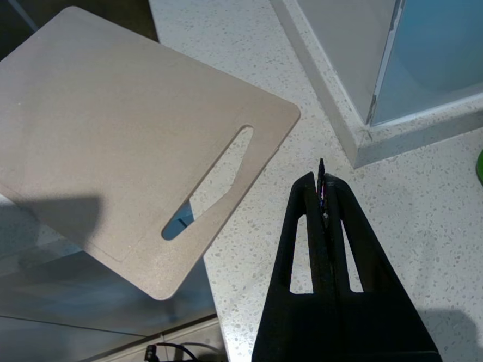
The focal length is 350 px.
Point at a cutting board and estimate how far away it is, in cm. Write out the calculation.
Location: (96, 124)
Endpoints: (45, 223), (165, 47)
Apparent size = sqrt((165 - 45)^2 + (223 - 47)^2) = 213 px
True size: about 24.5 cm
Distance = focal length * true size / apparent size = 350 * 24.5 / 213 = 40.3 cm
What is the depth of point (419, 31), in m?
0.219
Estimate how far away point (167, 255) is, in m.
0.329
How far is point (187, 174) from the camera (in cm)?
36.0
